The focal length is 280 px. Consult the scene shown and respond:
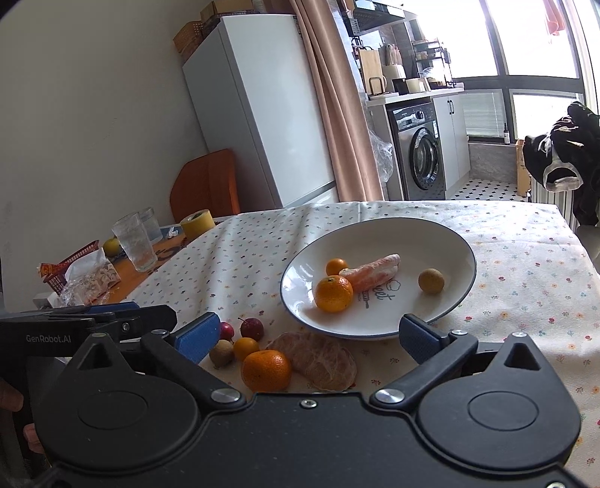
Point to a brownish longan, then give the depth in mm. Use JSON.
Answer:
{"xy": [431, 280], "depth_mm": 253}

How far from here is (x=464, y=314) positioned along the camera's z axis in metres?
0.23

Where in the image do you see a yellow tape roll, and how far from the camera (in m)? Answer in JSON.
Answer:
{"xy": [197, 223], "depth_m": 0.617}

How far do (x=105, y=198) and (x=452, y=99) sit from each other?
259.2 cm

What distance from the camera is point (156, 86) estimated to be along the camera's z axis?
3.678ft

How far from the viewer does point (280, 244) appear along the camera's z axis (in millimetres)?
473

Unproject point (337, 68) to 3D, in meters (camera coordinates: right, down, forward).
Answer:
(0.133, -0.827, 1.098)

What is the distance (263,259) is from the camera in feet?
1.44

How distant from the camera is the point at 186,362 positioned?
6.9cm

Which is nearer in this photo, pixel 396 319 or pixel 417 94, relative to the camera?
pixel 396 319

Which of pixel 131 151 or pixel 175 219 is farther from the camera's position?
pixel 175 219

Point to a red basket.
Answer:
(59, 279)

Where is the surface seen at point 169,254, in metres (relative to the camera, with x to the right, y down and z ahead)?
(-0.328, 0.016, 0.602)

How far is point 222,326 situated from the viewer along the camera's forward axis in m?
0.29

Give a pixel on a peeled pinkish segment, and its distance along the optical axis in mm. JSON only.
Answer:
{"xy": [374, 273], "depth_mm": 293}

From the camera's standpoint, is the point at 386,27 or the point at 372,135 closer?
the point at 372,135

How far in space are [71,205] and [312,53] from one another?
1.33m

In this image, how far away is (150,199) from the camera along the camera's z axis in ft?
4.11

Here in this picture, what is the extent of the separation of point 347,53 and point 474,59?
69.22 inches

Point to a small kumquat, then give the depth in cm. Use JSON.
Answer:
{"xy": [336, 267], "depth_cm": 32.6}

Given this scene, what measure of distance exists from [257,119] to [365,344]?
0.98m

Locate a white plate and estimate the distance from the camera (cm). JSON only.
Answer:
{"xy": [450, 240], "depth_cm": 28.8}

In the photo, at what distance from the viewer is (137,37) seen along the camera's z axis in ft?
3.12
